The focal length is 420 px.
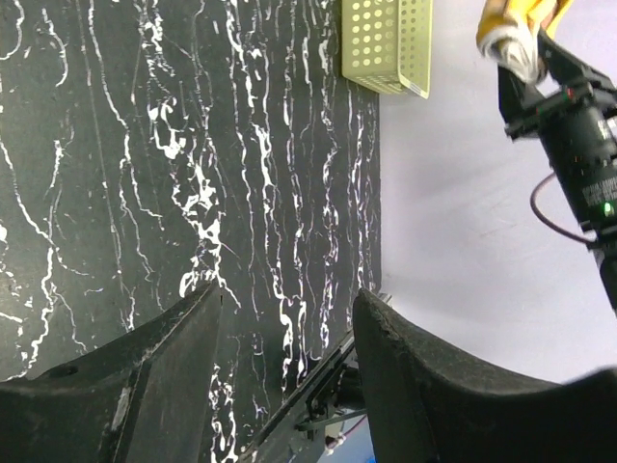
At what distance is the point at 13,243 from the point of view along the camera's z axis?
0.213 metres

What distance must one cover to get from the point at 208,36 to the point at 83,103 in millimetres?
139

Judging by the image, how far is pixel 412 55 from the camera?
70.7cm

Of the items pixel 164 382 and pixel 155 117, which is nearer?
pixel 164 382

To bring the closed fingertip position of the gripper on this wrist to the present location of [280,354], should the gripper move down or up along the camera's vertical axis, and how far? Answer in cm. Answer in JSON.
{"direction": "down", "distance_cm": 12.4}

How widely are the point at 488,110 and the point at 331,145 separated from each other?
328 mm

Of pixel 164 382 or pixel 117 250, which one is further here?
pixel 117 250

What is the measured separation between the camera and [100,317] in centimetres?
26.4

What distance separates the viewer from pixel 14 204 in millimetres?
212

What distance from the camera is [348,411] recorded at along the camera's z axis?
0.618 metres

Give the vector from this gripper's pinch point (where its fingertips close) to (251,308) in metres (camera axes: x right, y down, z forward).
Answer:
(-0.050, 0.058, 0.276)

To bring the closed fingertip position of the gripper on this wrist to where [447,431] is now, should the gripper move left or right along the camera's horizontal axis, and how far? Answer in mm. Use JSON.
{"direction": "right", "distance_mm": 28}

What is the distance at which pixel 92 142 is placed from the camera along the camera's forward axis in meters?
0.251

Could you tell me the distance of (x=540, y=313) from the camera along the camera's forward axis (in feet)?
2.542

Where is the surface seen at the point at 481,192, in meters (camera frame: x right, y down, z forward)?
(0.311, -0.070, 0.764)

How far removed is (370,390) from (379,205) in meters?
0.707

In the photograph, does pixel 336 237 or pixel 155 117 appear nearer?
pixel 155 117

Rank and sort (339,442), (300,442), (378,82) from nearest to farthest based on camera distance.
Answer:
(300,442)
(378,82)
(339,442)

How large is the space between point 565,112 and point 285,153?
0.911 ft

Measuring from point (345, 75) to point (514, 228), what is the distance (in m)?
0.415

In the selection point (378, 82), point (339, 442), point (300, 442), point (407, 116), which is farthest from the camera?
point (407, 116)

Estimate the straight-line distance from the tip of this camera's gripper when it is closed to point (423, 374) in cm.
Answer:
8.4

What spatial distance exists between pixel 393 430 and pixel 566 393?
0.053 meters

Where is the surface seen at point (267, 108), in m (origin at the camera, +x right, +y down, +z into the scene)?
(-0.042, -0.126, 0.428)

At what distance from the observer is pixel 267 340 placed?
1.506 ft

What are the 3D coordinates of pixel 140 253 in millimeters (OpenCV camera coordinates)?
(-120, 15, 291)

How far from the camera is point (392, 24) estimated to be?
0.540m
